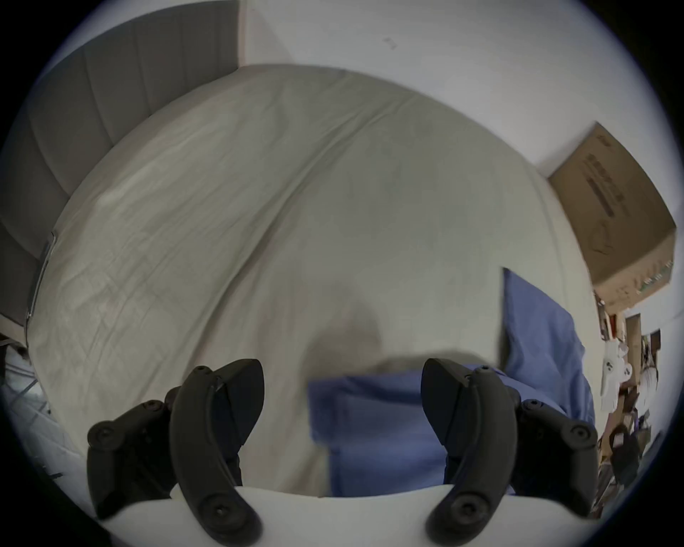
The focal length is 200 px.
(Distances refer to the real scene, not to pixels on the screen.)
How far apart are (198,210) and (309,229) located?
0.386 feet

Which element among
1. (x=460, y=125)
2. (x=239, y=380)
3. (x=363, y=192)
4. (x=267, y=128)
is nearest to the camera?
(x=239, y=380)

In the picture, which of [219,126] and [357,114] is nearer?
[219,126]

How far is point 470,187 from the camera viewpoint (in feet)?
0.87

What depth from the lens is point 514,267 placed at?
0.705 feet

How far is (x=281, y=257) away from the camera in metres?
0.16

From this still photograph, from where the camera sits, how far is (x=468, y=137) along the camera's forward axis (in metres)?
0.38

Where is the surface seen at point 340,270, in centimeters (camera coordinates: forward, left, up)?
(16.4, 0.1, 0.3)

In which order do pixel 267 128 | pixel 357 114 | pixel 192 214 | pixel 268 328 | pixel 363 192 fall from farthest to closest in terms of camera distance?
pixel 357 114 > pixel 267 128 > pixel 363 192 > pixel 192 214 > pixel 268 328

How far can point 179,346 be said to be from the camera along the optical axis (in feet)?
0.37

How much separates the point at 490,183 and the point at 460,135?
195mm

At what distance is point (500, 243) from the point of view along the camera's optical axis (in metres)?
0.23

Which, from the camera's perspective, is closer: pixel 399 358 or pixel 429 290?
pixel 399 358

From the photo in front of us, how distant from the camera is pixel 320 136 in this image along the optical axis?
241 mm

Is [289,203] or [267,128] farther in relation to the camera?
[267,128]

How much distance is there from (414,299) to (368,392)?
0.09m

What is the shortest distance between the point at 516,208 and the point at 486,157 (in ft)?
0.56

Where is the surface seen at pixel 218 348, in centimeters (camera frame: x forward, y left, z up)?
(12.2, 8.8, -5.3)

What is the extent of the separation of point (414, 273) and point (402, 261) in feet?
0.05

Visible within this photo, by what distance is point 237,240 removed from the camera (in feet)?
0.52

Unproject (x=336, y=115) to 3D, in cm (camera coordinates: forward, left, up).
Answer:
(28.0, 1.0, 27.4)

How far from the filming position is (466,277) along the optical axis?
188mm

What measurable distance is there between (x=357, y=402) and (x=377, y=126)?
1.266 feet
